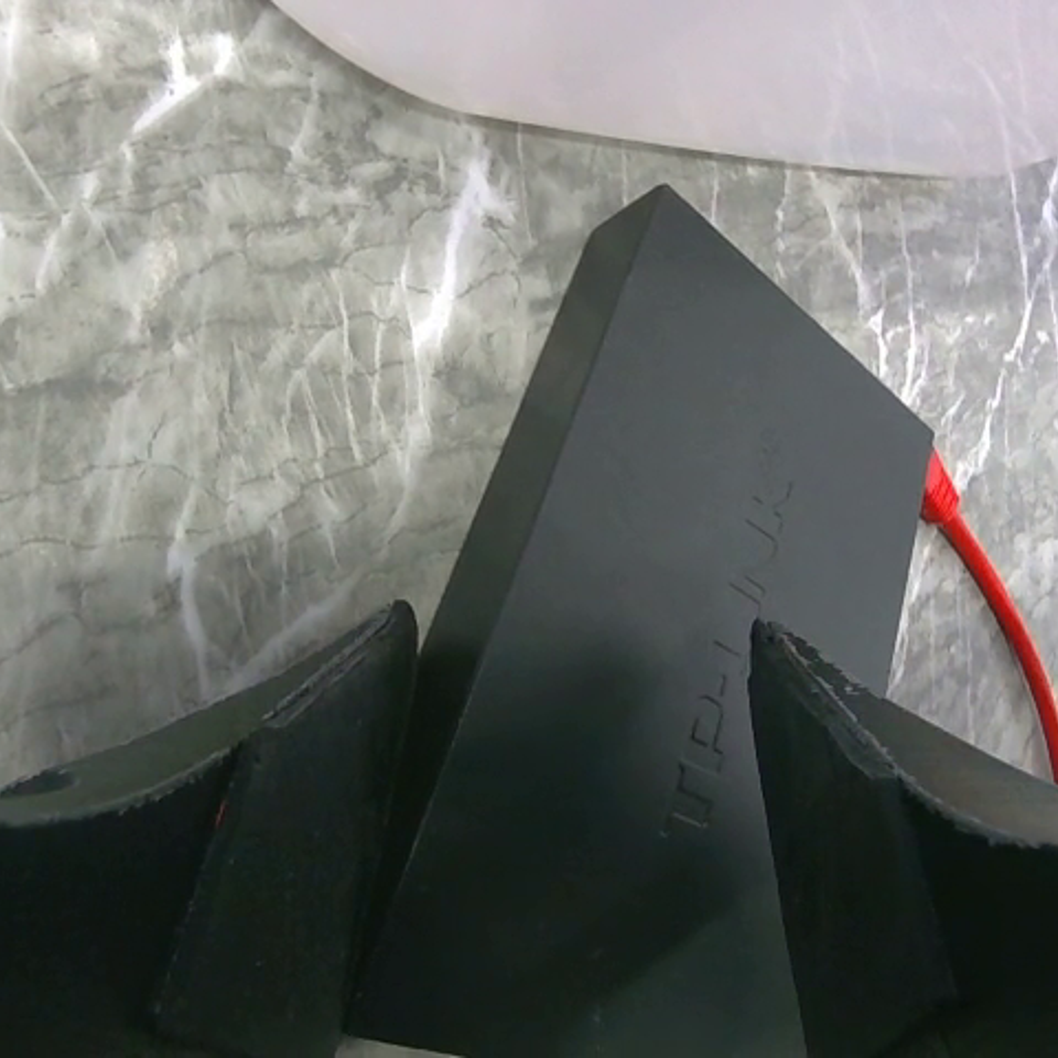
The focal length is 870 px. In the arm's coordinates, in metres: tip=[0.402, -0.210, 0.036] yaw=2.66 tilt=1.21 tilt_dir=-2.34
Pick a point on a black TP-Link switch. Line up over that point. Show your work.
Black TP-Link switch: at (662, 662)
Where the gripper would land: (579, 637)
Offset right in the picture ≈ 0.017 m
Offset up in the picture ≈ -0.004 m
Picture right, in the arm's axes = (cos(yaw), sin(yaw)) = (cos(2.66), sin(2.66)) = (-0.886, 0.463)
Picture up, in the arm's axes = (-sin(yaw), cos(yaw)) = (-0.463, -0.886)
Move = offset right · picture right + offset up · picture up = 0.017 · (-0.886, 0.463) + (-0.004) · (-0.463, -0.886) = (-0.013, 0.011) m
Target = tip + move = (0.402, -0.210) + (-0.013, 0.011) = (0.389, -0.199) m
Distance to move = √((-0.013)² + 0.011²) = 0.017 m
Lined up before the move (within 0.02 m)? 0.017 < 0.02, so yes
